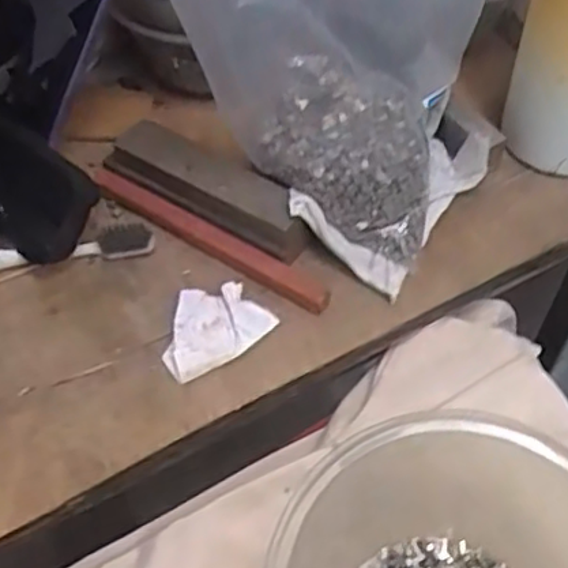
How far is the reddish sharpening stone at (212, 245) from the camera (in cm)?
39.3
